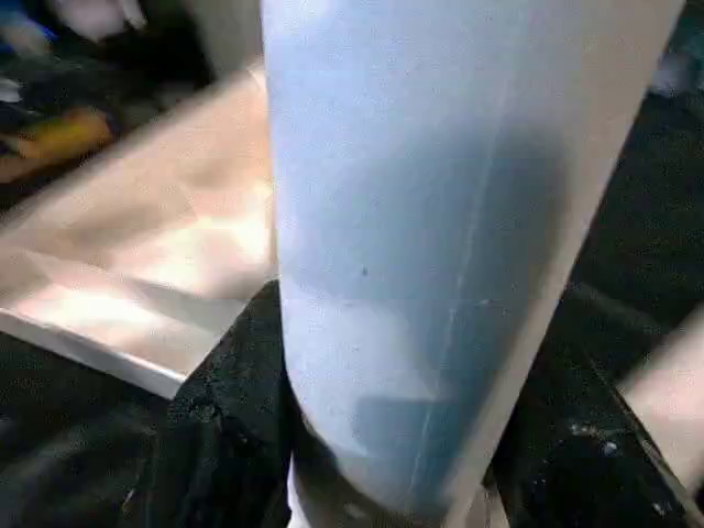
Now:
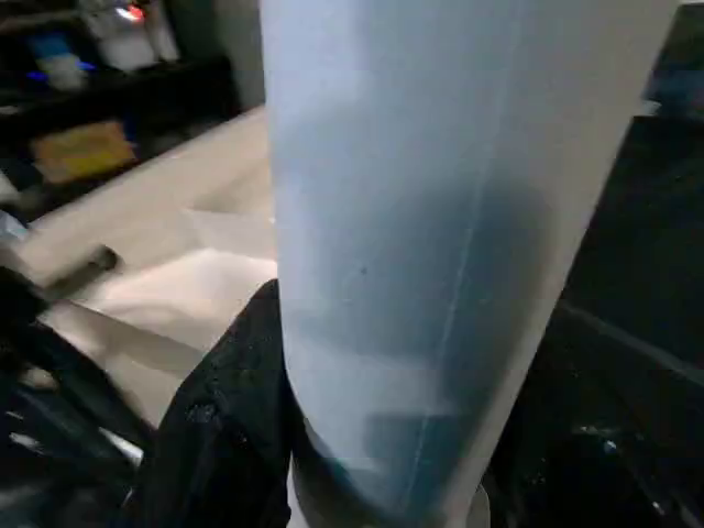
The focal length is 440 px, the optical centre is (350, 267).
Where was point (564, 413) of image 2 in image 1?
on the gripper
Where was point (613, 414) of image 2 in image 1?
on the gripper
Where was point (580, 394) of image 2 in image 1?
on the gripper
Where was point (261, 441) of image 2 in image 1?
on the gripper
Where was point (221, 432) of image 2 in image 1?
on the gripper
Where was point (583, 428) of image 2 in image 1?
on the gripper
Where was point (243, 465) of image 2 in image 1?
on the gripper
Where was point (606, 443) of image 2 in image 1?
on the gripper
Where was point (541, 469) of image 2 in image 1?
on the gripper
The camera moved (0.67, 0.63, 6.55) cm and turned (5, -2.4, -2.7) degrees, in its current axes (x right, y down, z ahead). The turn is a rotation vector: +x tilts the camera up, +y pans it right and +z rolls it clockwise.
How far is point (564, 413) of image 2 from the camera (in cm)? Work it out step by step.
Same point in image 1: it moves with the camera, so can't triangulate
Depth: about 6.5 cm
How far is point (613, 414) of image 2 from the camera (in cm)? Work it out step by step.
Same point in image 1: it moves with the camera, so can't triangulate
Depth: about 6.2 cm
